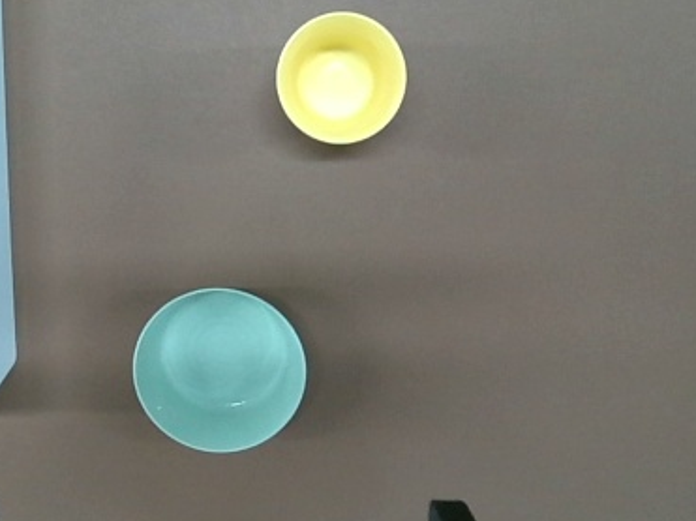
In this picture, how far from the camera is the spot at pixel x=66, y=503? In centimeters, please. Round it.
55 centimeters
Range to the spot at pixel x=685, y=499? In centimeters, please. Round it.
60 centimeters
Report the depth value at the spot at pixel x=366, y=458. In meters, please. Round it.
0.57 meters
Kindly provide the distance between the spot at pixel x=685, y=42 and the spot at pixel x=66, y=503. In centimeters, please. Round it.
57 centimeters
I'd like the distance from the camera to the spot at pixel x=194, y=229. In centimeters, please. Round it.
52 centimeters
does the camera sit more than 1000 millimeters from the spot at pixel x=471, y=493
No
